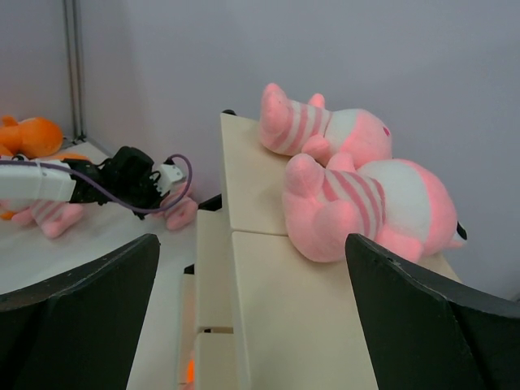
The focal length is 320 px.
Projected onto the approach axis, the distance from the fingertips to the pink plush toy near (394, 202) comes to 0.10 m.
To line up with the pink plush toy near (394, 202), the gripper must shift right.
